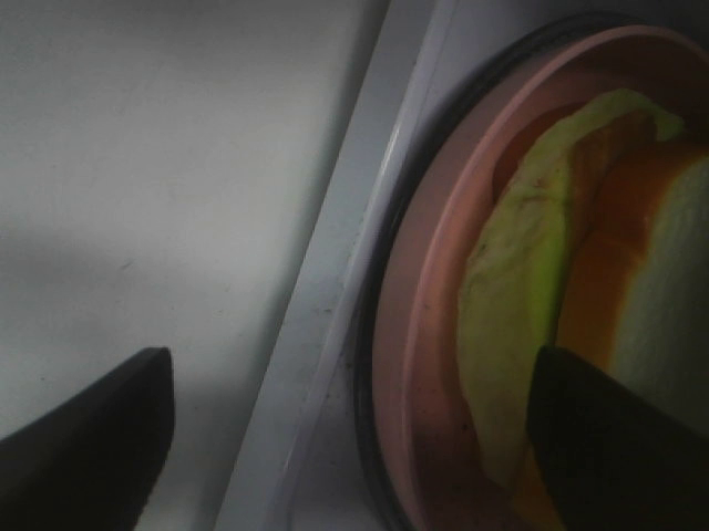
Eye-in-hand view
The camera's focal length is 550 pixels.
Tell me the along-axis distance from the gripper's tips to the sandwich at (620, 277). 0.066 m
Before grasping the sandwich at (620, 277), does the gripper need to go left? no
